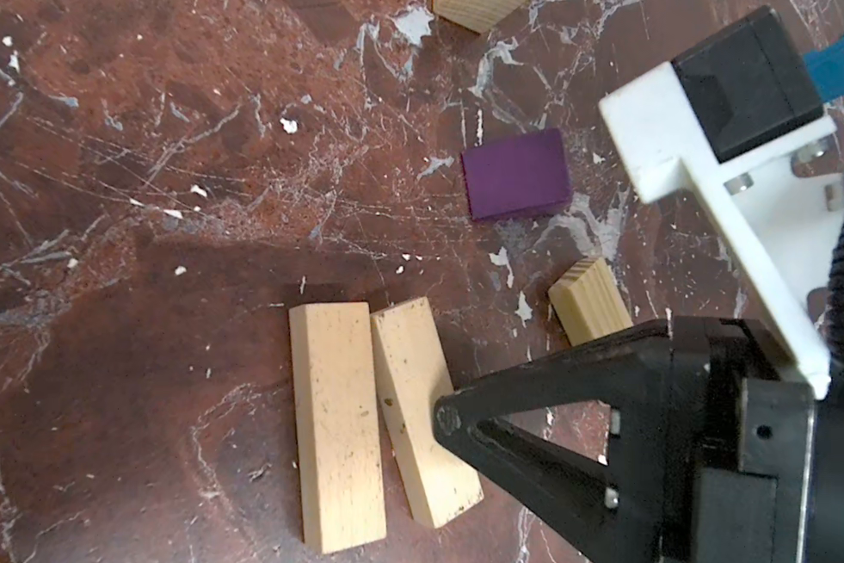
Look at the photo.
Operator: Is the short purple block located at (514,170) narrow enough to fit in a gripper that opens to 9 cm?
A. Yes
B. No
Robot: A
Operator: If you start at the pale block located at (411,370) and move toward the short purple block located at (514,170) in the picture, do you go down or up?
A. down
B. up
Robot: B
